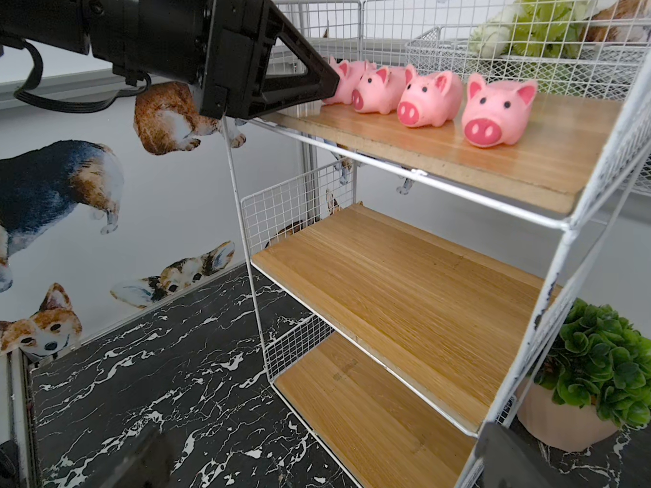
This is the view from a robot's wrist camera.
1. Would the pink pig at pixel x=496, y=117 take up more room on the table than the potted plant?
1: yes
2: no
2: no
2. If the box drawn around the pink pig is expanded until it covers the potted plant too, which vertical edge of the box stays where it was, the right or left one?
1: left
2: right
1: left
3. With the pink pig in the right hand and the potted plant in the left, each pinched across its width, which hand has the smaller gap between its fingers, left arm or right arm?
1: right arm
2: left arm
1: right arm
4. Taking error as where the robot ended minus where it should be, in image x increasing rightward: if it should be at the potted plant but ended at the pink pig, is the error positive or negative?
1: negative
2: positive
1: negative
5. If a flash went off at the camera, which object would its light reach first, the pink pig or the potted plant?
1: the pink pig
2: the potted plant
1: the pink pig
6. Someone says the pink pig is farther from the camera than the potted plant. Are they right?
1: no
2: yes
1: no
